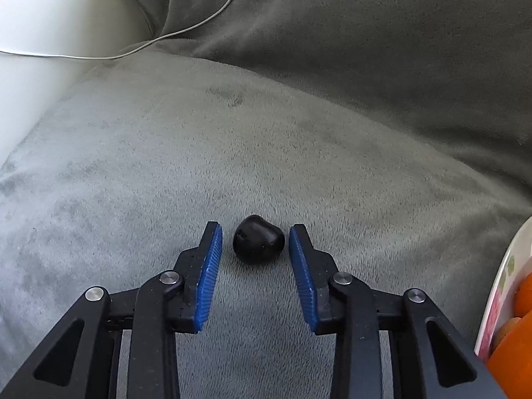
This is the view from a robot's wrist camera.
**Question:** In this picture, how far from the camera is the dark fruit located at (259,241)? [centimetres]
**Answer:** Maybe 11.3 cm.

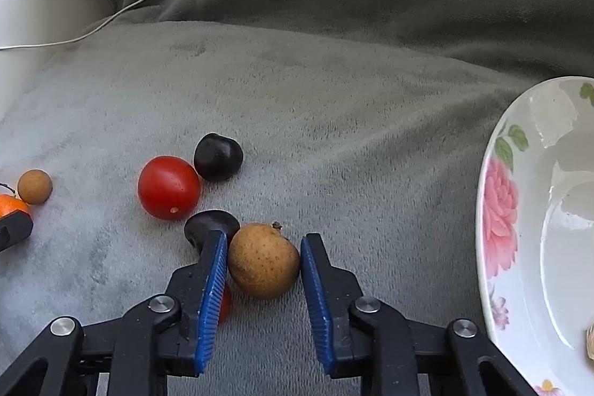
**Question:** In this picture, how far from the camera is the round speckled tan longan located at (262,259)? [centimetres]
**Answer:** Maybe 11.6 cm.

